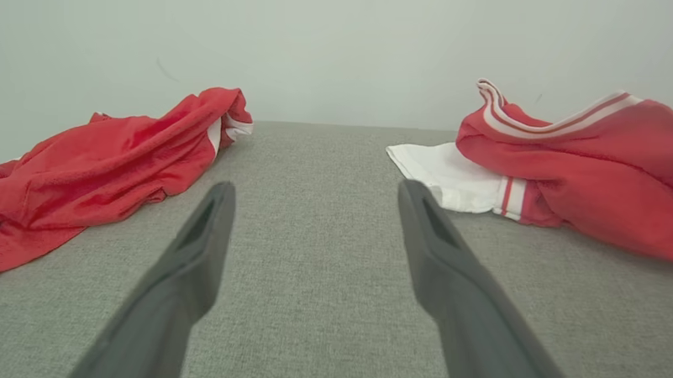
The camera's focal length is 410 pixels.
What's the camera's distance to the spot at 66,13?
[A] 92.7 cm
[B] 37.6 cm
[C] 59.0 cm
[C] 59.0 cm
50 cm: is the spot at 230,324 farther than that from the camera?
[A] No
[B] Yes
[A] No
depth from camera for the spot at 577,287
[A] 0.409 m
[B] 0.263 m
[B] 0.263 m
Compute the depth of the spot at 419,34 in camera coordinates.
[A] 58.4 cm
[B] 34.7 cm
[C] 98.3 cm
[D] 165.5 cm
[A] 58.4 cm
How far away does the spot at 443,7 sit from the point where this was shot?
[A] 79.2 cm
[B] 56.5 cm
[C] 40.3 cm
[B] 56.5 cm
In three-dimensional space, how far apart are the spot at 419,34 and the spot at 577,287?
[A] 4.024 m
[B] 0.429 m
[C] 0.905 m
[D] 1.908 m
[B] 0.429 m
